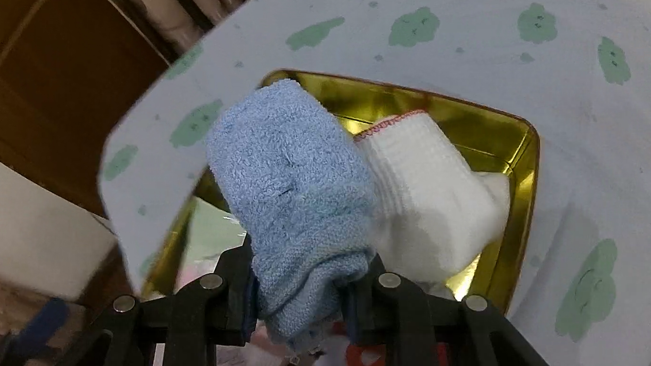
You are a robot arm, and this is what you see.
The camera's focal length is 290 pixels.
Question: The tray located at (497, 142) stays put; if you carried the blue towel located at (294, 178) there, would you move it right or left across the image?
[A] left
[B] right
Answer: B

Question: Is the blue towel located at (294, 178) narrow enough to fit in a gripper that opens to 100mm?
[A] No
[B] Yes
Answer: B

